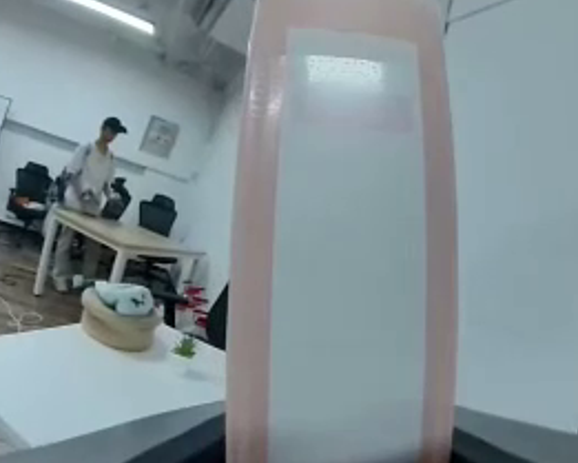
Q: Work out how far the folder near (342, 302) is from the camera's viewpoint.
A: 0.072 m
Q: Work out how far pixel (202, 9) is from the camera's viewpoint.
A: 2.970 m
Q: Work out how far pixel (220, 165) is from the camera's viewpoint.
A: 4.121 m
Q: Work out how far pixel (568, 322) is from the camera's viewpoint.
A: 0.578 m
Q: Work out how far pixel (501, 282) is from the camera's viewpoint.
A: 0.752 m
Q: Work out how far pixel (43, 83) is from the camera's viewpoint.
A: 4.090 m
